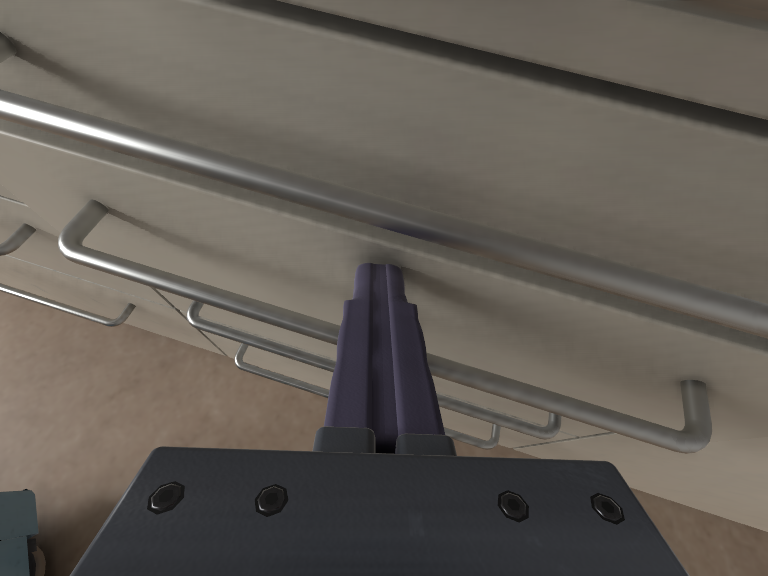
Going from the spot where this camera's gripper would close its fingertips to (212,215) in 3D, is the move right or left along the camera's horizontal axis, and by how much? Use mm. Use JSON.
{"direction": "left", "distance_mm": 84}

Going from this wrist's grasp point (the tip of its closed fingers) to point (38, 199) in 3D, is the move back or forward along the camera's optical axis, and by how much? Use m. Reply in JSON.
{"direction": "forward", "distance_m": 0.053}

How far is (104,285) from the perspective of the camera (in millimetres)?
430

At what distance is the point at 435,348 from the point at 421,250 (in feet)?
0.35

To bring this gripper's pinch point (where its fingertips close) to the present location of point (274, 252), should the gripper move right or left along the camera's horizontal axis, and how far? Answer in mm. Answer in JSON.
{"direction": "left", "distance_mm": 57}

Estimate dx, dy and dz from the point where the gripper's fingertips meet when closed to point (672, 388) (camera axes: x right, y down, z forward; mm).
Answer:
(160, 59, 22)

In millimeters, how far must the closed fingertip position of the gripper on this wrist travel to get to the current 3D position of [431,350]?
99

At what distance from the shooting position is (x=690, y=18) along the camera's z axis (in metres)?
0.08

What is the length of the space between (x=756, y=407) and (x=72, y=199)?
0.40 m

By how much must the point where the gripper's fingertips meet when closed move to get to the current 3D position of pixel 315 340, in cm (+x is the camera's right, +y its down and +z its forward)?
(-7.0, 6.0, 20.1)

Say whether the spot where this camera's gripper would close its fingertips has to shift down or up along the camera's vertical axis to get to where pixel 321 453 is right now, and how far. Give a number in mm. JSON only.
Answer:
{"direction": "down", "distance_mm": 32}

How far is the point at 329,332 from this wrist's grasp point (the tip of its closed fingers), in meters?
0.04

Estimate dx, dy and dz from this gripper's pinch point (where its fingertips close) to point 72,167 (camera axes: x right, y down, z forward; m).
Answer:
(-0.154, -0.057, 0.007)

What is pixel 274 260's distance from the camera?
7.79 inches

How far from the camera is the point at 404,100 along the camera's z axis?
0.11m

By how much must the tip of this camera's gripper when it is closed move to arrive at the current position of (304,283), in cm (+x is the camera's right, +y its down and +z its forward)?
(-4.6, 0.1, 4.4)

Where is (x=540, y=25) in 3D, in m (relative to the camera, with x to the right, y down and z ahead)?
(0.039, -0.065, 0.086)

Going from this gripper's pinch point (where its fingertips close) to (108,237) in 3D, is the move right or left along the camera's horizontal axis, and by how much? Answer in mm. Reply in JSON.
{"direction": "left", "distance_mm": 188}

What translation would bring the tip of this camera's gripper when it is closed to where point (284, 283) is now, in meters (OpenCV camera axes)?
(-0.060, 0.001, 0.053)

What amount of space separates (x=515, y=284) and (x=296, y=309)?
161 millimetres
